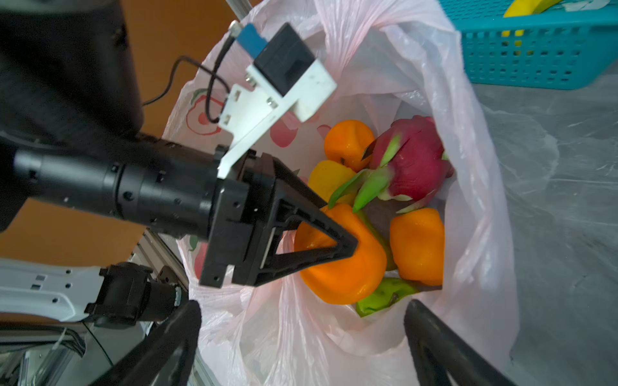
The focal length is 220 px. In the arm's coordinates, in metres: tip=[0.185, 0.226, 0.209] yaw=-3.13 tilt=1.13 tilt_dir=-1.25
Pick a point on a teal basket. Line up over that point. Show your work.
Teal basket: pixel (554, 49)
Spot straight below the gripper: (378, 321)
Offset right in the image ≈ 0.207 m
Offset up in the image ≈ 0.208 m
Image right, in the arm's axes = (cos(yaw), sin(yaw)) = (cos(-3.13), sin(-3.13)) = (-1.000, -0.012)
Image up, in the arm's axes = (-sin(yaw), cos(yaw)) = (0.012, -1.000)
Move = offset right × image right + offset up × image up = 0.207 × (-1.000, -0.012) + 0.208 × (0.012, -1.000) = (-0.205, -0.210) m
Goal = tip + move = (0.185, 0.226) + (-0.205, -0.210) = (-0.020, 0.016) m
Distance to move = √((-0.205)² + (-0.210)²) = 0.293 m
Already lined up (within 0.02 m)? 0.293 ≥ 0.02, so no
